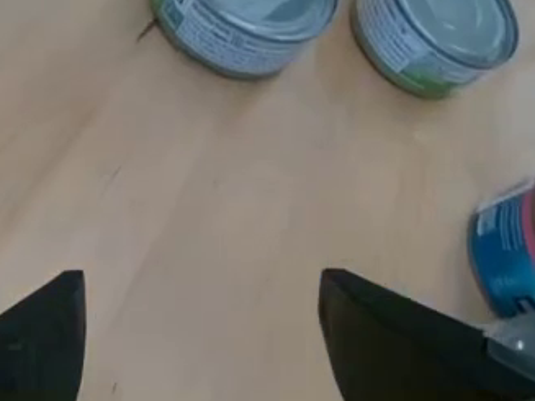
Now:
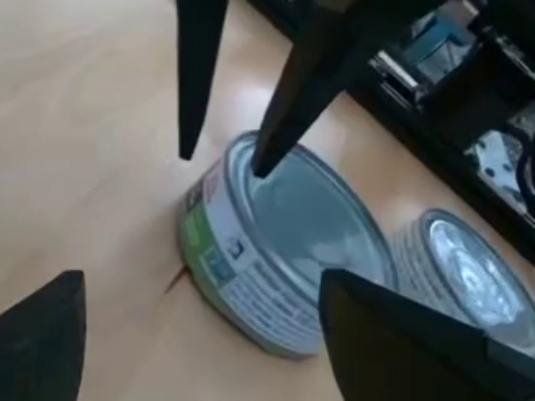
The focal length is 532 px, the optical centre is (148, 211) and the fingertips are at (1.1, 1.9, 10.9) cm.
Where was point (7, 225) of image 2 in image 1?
[6, 9]
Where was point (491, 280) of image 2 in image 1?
out of view
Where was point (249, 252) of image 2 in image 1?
out of view
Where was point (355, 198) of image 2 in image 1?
out of view
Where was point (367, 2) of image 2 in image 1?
out of view
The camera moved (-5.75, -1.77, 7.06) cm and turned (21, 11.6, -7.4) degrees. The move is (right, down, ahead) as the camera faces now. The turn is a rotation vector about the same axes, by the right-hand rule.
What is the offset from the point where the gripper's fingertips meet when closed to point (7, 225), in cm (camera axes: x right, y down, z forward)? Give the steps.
In image 1: (6, 9)
Lens distortion: small
Without the rotation = (6, 9) rotated by (-21, -11.6, 7.4) degrees = (-87, 183)
Parallax in x = -87 − 7 = -94 px
Pixels from centre = -87 − 148 = -235 px
Depth = (focal length × move right − pixels from centre × move ahead) ÷ parallax = (532 × (-5.75) − (-235) × 7.06) ÷ (-94) = (-3059 − (-1659.1)) ÷ (-94) = -1399.9 ÷ (-94) = 14.9 cm
Right of the camera = (x − centre x) × depth ÷ focal length = (7 − 148) × 14.9 ÷ 532 = -3.9 cm
Down from the camera = (y − centre y) × depth ÷ focal length = (225 − 211) × 14.9 ÷ 532 = 0.4 cm
From the fingertips = (right, down, depth) − fingertips = (-3.9, 0.4, 14.9) − (1.1, 1.9, 10.9) = (-5.0, -1.5, 4.0) cm
Would closing now pinch that exact spot? no
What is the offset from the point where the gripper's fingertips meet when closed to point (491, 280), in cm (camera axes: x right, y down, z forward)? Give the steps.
In image 1: out of view, so can't triangulate
Depth by eye ≈ 26.1 cm
Right of the camera ≈ 17.0 cm
Down from the camera ≈ 3.5 cm
From the fingertips = (right, down, depth) − fingertips = (17.0, 3.5, 26.1) − (1.1, 1.9, 10.9) = (15.9, 1.6, 15.2) cm
Would closing now pinch that exact spot? no
